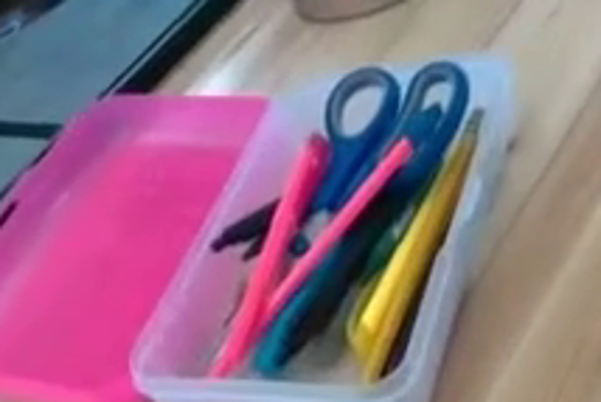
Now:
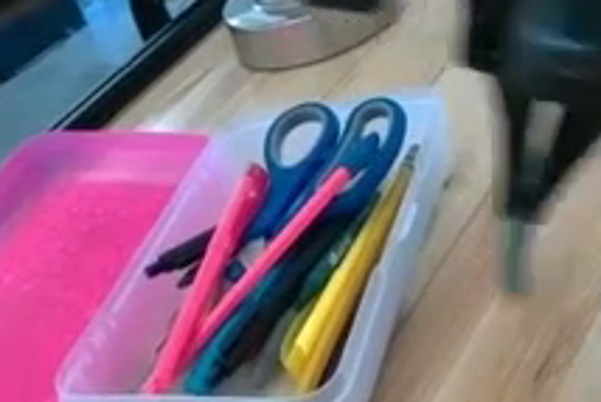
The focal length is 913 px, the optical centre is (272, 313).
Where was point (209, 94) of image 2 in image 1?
[266, 44]
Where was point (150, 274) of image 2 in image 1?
[216, 248]
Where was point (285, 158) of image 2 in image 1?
[346, 127]
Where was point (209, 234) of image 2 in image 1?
[273, 207]
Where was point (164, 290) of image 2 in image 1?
[231, 264]
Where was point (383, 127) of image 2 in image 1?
[445, 94]
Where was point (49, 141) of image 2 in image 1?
[106, 108]
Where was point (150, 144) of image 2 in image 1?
[210, 107]
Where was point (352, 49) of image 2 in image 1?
out of view
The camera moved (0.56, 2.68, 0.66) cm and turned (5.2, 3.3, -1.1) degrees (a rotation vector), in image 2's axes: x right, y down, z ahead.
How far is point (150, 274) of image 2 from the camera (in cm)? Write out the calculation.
Same point in image 1: (216, 248)
Lens distortion: small
Corrected for the turn = (216, 248) rotated by (-5.2, -3.3, 1.1) degrees = (164, 329)
Shift in y = 329 − 274 = 55 px
Pixels from centre = 329 − 313 = 16 px
Depth = (focal length × move down − pixels from centre × move ahead) ÷ shift = (913 × 2.68 − 16 × 0.66) ÷ 55 = (2446.84 − 10.56) ÷ 55 = 2436.28 ÷ 55 = 44.3 cm
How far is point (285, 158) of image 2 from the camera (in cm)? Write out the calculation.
Same point in image 1: (346, 127)
Lens distortion: small
Corrected for the turn = (346, 127) rotated by (-5.2, -3.3, 1.1) degrees = (295, 213)
Shift in y = 213 − 158 = 55 px
Pixels from centre = 213 − 313 = -100 px
Depth = (focal length × move down − pixels from centre × move ahead) ÷ shift = (913 × 2.68 − (-100) × 0.66) ÷ 55 = (2446.84 − (-66)) ÷ 55 = 2512.84 ÷ 55 = 45.7 cm
